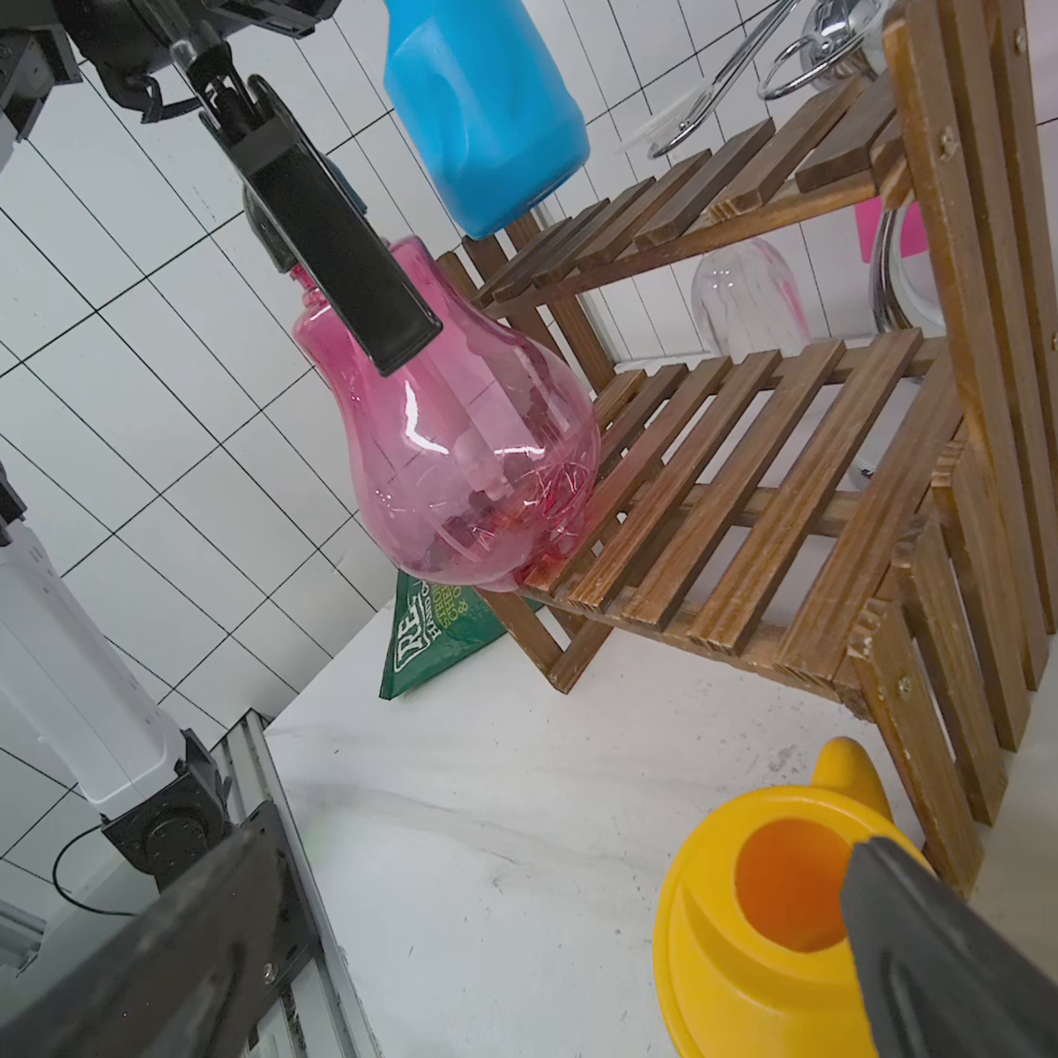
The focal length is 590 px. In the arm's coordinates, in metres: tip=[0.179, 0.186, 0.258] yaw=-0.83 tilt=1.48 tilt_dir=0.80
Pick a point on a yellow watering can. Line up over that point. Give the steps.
Yellow watering can: pixel (757, 986)
Going straight down, the gripper lands: below the picture
Gap right in the picture: about -0.003 m
Gap up in the picture: about 0.027 m
Picture right, in the arm's axes = (cos(yaw), sin(yaw)) = (cos(-0.83), sin(-0.83)) = (0.675, -0.738)
Picture up, in the arm's axes = (-sin(yaw), cos(yaw)) = (0.738, 0.675)
Move = gap right * picture right + gap up * picture up = -0.003 * (0.675, -0.738) + 0.027 * (0.738, 0.675) = (0.018, 0.020) m
Target = tip + move = (0.179, 0.186) + (0.018, 0.020) = (0.197, 0.206) m
Distance to move = sqrt(0.018^2 + 0.020^2) = 0.027 m
Already lined up (within 0.02 m)? 0.027 >= 0.02, so no
